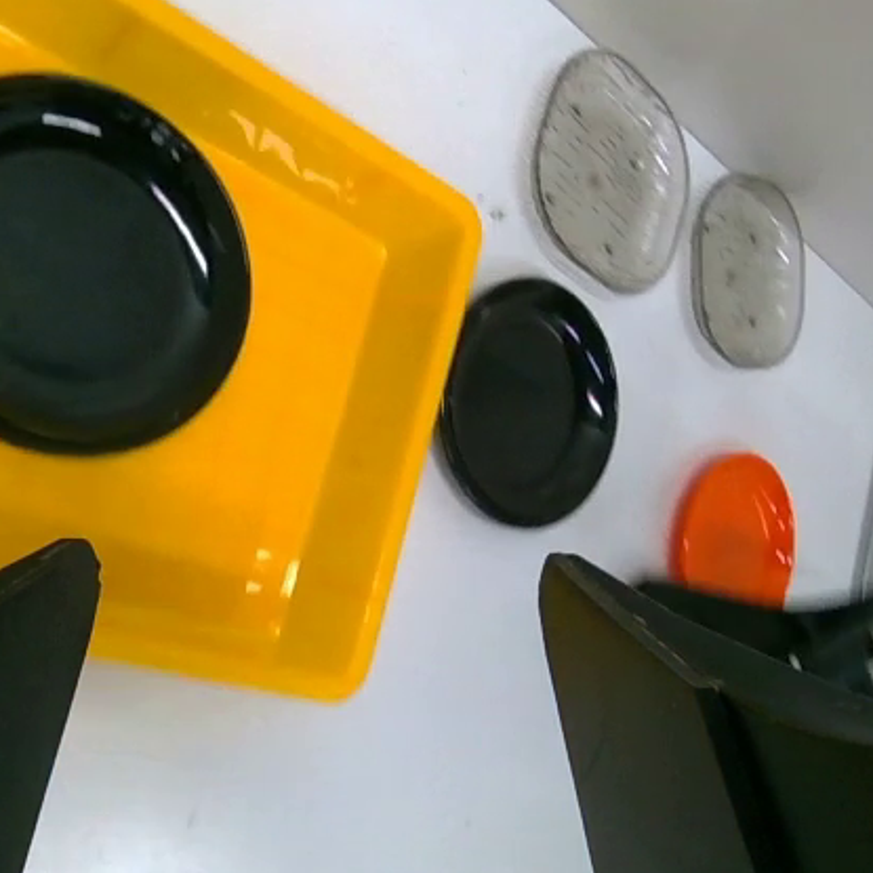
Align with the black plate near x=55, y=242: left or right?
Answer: left
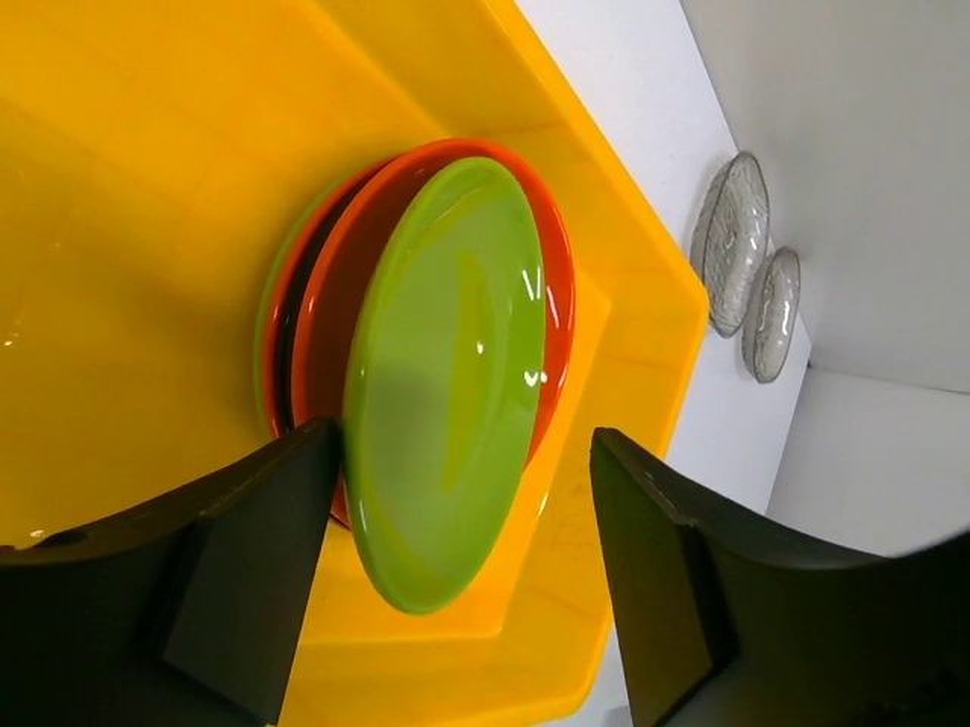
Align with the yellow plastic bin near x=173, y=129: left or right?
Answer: left
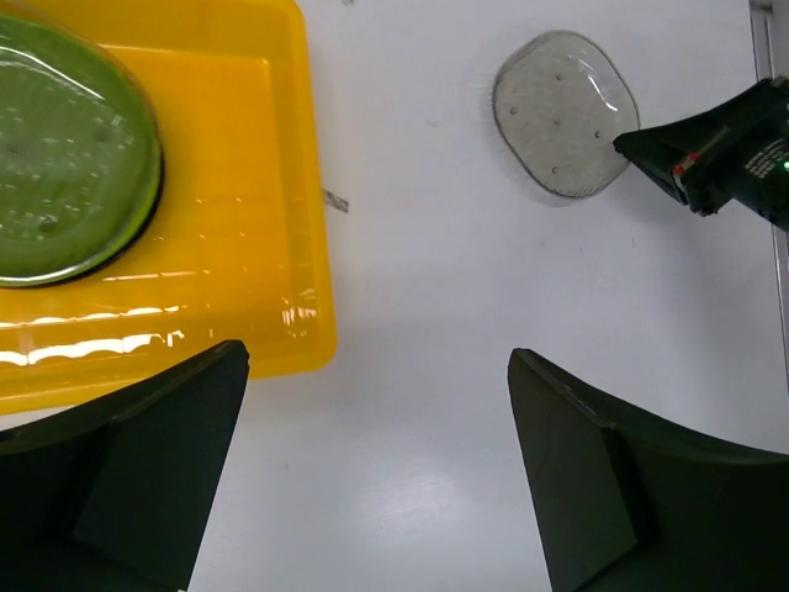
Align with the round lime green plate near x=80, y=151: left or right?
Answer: left
